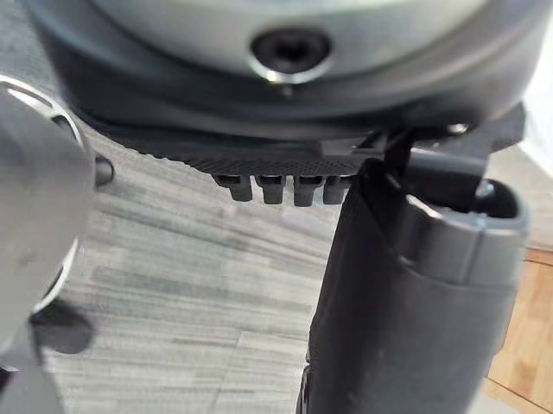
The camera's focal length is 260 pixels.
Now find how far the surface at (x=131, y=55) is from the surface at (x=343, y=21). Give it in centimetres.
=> Best guess: 3.6 cm.
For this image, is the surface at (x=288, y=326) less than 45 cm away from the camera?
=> No.
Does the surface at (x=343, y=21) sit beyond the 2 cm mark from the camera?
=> Yes.
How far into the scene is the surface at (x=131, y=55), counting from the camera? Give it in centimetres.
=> It's 4.4 cm away.
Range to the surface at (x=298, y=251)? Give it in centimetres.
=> The surface at (x=298, y=251) sits about 74.1 cm away.
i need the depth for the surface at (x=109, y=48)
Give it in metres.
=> The depth is 0.044 m.
